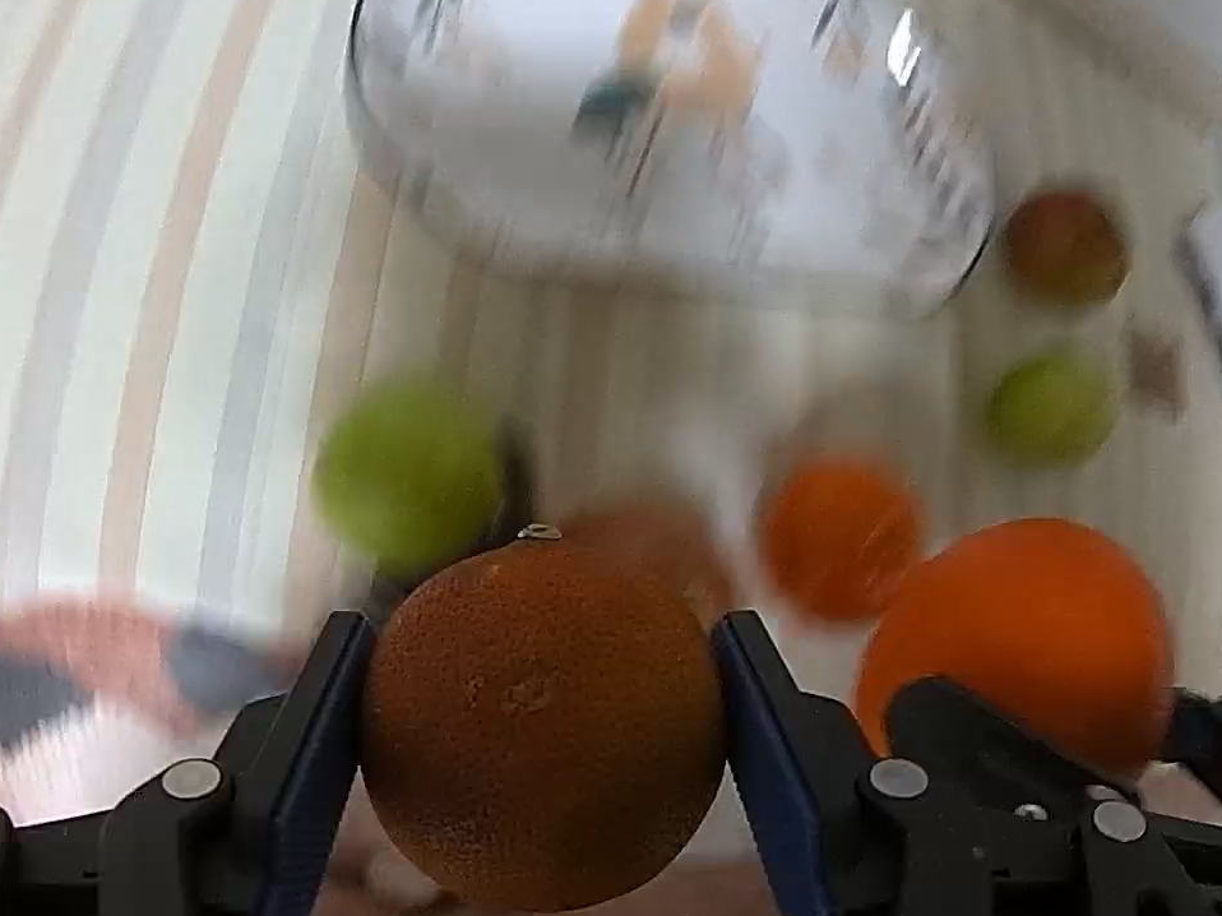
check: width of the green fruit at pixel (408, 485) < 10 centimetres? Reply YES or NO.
YES
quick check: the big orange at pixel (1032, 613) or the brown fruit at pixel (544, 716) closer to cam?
the brown fruit
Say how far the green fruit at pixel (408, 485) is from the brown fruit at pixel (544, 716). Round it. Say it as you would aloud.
fourteen centimetres
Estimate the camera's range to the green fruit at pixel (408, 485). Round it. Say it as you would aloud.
twenty-two centimetres
